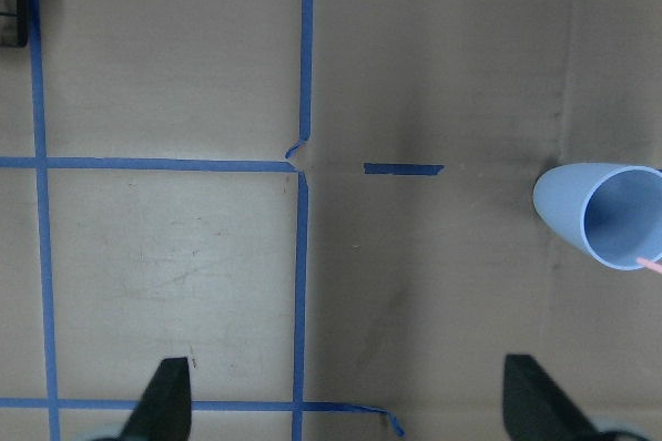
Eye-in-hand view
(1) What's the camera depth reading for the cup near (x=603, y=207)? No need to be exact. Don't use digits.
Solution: Four hundred sixty-one millimetres
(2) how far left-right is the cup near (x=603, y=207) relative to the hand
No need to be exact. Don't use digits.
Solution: Right: two hundred fifty-two millimetres
